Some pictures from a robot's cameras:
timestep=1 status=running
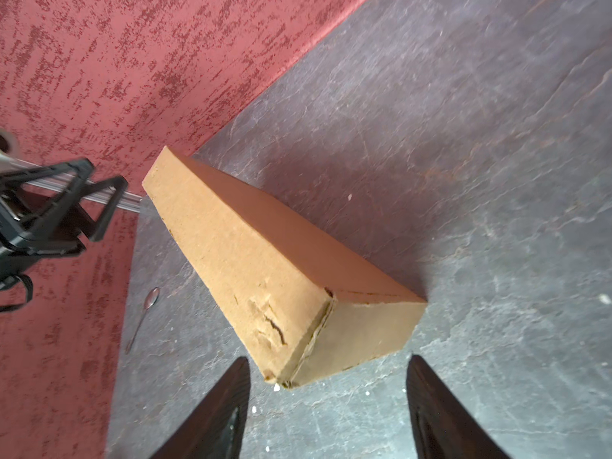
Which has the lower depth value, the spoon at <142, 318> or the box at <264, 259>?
The box, by the look of it.
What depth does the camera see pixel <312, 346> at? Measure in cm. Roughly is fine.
Approximately 12 cm.
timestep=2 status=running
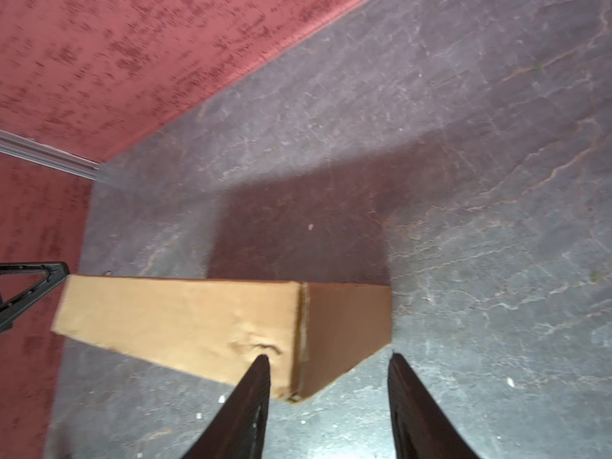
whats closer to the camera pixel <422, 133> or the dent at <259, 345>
The closer one is the dent at <259, 345>.
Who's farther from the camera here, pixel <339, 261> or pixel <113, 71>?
That would be pixel <113, 71>.
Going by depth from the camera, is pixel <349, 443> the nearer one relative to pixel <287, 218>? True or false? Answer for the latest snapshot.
true
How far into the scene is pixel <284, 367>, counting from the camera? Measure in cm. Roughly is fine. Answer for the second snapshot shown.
I'd estimate 12 cm.
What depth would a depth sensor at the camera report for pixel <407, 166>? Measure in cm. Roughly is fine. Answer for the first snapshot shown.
It's 28 cm away.
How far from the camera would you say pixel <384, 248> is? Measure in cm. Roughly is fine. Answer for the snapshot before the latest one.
Estimated at 28 cm.
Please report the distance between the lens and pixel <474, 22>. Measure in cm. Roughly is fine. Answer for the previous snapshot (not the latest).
26 cm or so.
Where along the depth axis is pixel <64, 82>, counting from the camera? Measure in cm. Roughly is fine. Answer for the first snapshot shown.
I'd say 49 cm.
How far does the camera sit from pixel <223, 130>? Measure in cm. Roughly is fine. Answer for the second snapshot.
Approximately 46 cm.
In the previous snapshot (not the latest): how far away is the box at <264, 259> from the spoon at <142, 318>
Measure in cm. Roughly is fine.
It's about 59 cm.
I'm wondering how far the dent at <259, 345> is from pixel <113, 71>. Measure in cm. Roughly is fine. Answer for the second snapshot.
57 cm or so.
